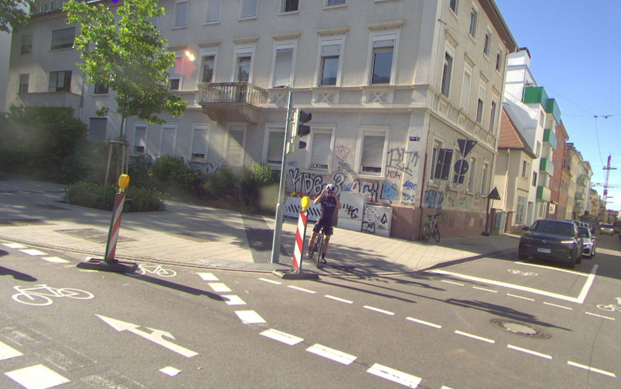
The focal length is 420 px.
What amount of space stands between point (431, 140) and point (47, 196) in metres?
15.3

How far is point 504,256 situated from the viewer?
16714mm

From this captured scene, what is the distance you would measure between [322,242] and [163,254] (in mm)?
3189

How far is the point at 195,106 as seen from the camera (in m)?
23.5

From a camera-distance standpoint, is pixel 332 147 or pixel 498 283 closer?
pixel 498 283

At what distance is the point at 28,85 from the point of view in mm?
33183

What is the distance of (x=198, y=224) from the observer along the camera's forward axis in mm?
13290

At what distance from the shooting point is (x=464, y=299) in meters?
7.71

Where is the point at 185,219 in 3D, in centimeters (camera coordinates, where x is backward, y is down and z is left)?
(-1420, 81, 418)

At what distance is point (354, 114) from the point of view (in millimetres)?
18352

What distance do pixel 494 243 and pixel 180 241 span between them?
16.5 metres

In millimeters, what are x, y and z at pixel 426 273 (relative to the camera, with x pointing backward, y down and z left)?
(-10267, 1866, -2863)

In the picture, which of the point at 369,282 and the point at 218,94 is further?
the point at 218,94

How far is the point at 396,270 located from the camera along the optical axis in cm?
1003

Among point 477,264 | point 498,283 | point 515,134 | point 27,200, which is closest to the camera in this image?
point 498,283

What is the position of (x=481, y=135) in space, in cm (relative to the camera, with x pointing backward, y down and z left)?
(-2345, -316, -960)

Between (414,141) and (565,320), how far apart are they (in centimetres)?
1064

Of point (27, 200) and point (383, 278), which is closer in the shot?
point (383, 278)

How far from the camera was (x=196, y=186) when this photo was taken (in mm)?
21458

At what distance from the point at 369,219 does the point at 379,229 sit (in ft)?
1.85

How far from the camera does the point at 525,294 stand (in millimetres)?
8969

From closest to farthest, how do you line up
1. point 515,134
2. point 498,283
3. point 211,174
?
point 498,283 → point 211,174 → point 515,134

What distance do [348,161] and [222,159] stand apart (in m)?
7.43
